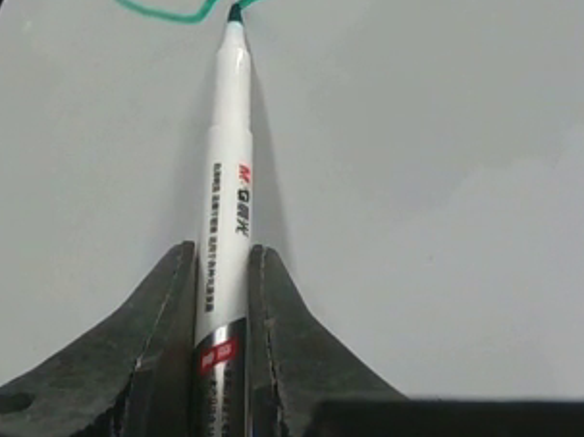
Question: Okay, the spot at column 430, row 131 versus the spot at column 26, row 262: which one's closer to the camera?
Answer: The spot at column 430, row 131.

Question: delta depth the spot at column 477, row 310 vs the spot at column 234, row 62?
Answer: 31mm.

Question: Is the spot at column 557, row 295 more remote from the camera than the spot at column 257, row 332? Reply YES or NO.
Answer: YES.

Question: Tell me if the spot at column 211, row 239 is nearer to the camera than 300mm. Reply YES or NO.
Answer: YES.

